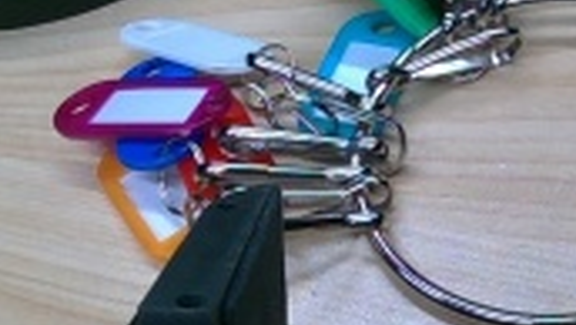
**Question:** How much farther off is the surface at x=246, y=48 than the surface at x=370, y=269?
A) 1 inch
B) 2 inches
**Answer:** B) 2 inches

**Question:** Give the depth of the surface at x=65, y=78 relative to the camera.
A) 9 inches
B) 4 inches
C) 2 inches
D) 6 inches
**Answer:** A) 9 inches

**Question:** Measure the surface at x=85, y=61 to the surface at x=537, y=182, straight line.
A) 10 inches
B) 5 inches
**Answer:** B) 5 inches

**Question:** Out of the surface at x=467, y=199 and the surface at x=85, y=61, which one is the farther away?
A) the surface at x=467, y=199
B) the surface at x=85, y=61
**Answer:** B) the surface at x=85, y=61

